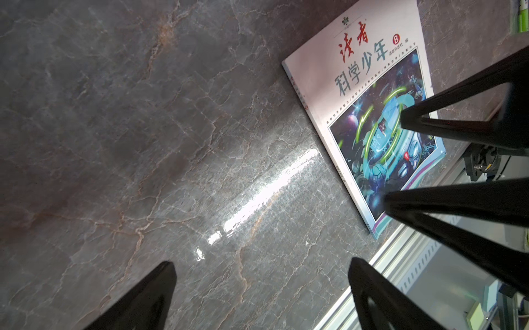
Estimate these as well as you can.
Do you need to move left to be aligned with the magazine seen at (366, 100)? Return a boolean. false
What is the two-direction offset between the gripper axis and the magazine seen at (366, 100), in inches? 5.1 inches to the right, 1.9 inches up
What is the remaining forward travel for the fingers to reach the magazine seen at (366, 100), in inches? around 7.1 inches
